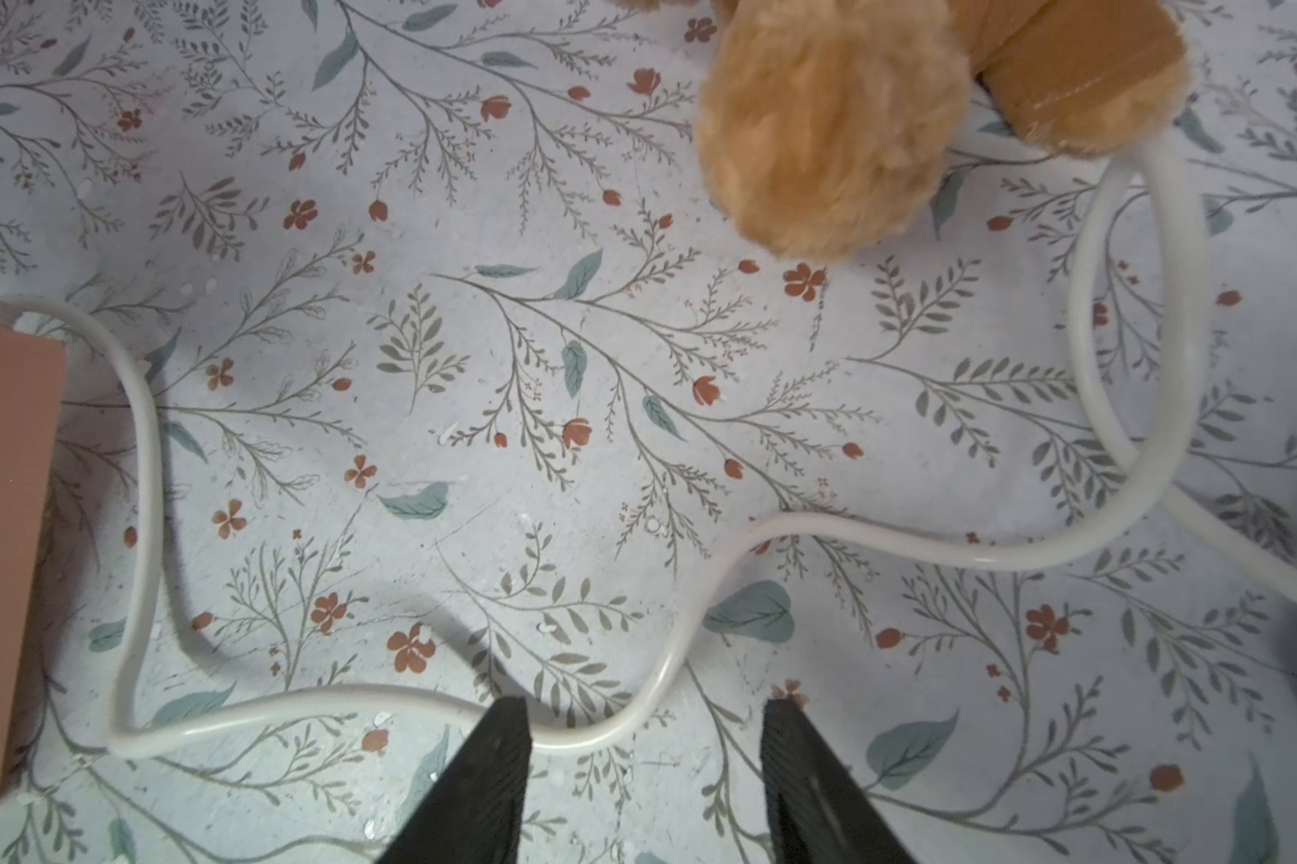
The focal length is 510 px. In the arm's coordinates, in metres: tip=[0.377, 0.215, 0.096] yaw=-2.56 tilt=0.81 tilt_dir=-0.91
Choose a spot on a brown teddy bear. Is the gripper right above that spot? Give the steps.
Brown teddy bear: pixel (838, 86)
Spot straight below the gripper: (665, 687)
Error right in the picture ≈ 0.042 m
Error up in the picture ≈ 0.121 m
Picture right, in the arm's axes = (cos(yaw), sin(yaw)) = (cos(-2.56), sin(-2.56)) = (-0.836, -0.549)
Picture up, in the arm's axes = (-sin(yaw), cos(yaw)) = (0.549, -0.836)
Move = error right * picture right + error up * picture up = 0.042 * (-0.836, -0.549) + 0.121 * (0.549, -0.836) = (0.031, -0.124) m
Goal = tip + move = (0.377, 0.215) + (0.031, -0.124) = (0.408, 0.091) m
Length of the move = sqrt(0.031^2 + (-0.124)^2) = 0.128 m
Lined up (within 0.02 m)? 0.128 >= 0.02, so no
